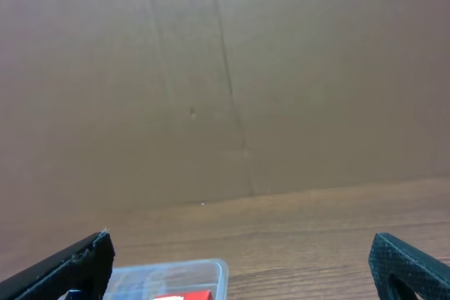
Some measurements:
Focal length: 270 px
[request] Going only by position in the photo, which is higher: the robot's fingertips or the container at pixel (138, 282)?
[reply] The robot's fingertips are higher in the photo.
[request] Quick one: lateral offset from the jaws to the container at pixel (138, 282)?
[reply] About 12.3 cm to the left, I think.
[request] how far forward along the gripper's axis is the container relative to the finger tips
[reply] Roughly 16.0 cm ahead of the tips.
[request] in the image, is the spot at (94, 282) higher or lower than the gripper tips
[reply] In the image, the spot at (94, 282) appears lower than the gripper tips.
